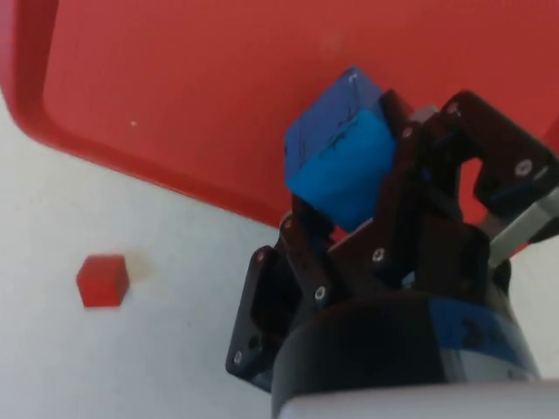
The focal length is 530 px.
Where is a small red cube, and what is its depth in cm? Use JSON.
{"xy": [103, 283], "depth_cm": 40.5}
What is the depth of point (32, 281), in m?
0.444
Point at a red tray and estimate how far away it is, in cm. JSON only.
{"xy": [175, 93], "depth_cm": 35.2}
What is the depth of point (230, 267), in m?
0.434
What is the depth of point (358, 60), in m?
0.336
